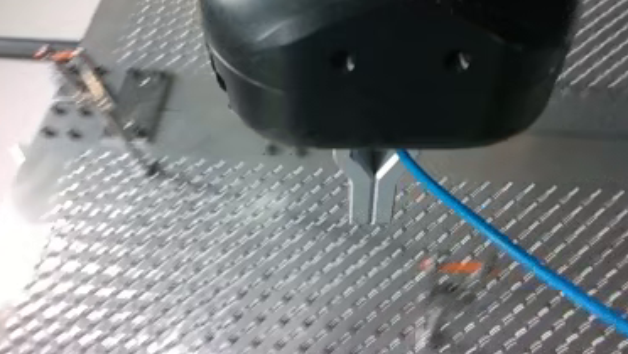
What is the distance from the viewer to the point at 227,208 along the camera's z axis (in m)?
0.491

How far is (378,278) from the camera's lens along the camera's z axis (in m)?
0.444

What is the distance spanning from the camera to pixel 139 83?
1.897 ft

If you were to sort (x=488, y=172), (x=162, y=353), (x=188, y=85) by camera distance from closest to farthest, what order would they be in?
1. (x=162, y=353)
2. (x=488, y=172)
3. (x=188, y=85)

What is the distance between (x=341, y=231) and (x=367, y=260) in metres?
0.036

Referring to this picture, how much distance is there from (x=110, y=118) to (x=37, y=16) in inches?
11.90

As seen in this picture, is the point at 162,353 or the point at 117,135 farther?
the point at 117,135

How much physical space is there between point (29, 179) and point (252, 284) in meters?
0.259

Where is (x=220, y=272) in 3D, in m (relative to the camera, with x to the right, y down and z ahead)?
(-0.083, 0.085, 0.460)

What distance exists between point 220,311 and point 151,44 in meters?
0.340

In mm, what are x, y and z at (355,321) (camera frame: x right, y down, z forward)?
(35, 120, 427)

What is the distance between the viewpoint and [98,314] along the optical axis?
0.444 m

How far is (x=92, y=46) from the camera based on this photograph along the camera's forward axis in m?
0.619

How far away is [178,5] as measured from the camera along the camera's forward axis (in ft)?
2.116

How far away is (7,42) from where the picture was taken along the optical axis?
2.199 ft

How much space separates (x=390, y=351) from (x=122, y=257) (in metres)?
0.252

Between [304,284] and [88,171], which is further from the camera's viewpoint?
[88,171]

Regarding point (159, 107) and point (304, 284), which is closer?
point (304, 284)

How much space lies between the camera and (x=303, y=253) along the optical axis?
0.461 meters

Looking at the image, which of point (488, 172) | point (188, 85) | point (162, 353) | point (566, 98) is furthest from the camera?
point (188, 85)

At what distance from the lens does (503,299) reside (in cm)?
42.7

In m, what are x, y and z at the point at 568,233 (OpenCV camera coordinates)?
(0.227, 0.051, 0.453)

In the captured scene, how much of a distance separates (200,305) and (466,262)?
23.5 cm
